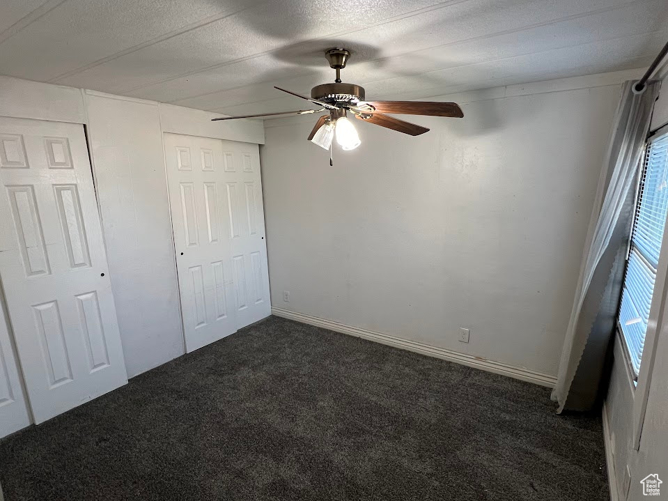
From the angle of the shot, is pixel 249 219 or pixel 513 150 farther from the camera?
pixel 249 219

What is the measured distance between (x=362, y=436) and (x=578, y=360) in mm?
1420

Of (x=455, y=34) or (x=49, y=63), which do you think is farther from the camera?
(x=49, y=63)

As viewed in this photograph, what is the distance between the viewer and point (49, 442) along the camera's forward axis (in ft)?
6.88

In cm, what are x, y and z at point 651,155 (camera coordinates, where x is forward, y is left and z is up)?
(183, -171, 51)

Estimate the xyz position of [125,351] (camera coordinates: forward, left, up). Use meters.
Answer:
(2.72, 1.67, -0.81)

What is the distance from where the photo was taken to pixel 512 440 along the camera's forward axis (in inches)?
81.2

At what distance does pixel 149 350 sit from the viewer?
2883mm

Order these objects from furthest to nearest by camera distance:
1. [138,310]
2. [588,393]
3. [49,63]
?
[138,310] > [588,393] > [49,63]

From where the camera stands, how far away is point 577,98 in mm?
2205

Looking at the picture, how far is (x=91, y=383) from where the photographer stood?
8.22 feet

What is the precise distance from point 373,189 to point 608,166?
65.8 inches

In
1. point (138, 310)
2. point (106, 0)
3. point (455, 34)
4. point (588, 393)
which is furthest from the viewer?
point (138, 310)

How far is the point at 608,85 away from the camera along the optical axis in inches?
83.1

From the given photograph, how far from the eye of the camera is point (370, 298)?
3.33 meters

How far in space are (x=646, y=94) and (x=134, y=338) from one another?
3.78 m

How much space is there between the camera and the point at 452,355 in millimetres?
2965

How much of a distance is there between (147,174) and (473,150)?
2.59m

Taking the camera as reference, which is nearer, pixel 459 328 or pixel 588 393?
pixel 588 393

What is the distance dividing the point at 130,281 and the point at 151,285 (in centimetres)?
18

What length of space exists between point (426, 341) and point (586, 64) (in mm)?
2282

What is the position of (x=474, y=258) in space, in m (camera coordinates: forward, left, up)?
(2.74, -1.13, -0.06)

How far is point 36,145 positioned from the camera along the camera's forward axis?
215cm
